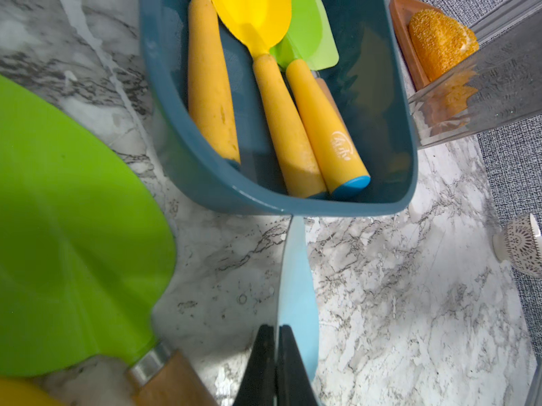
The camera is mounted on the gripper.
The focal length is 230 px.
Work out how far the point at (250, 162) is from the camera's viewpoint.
~14.6 cm
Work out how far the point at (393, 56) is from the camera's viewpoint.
~15.9 cm
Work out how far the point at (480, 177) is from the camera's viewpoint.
~47.7 cm
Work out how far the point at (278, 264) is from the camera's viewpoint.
~14.7 cm
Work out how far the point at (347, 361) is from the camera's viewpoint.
~16.6 cm
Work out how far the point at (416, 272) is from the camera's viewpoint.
~25.0 cm
